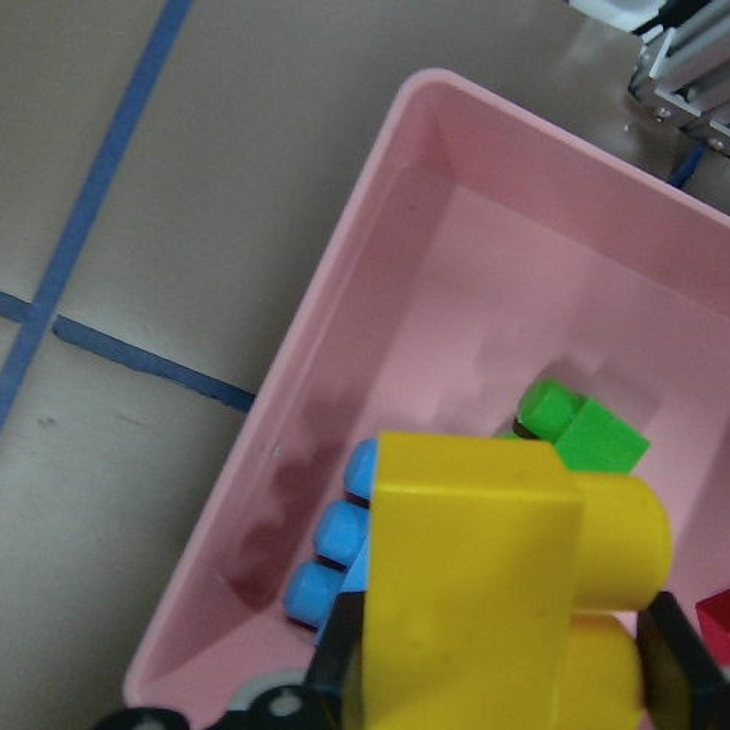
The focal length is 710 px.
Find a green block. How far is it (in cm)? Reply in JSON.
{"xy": [593, 440], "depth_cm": 32.9}
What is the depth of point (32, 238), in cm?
31.7
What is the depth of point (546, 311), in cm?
35.5
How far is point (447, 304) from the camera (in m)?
0.347
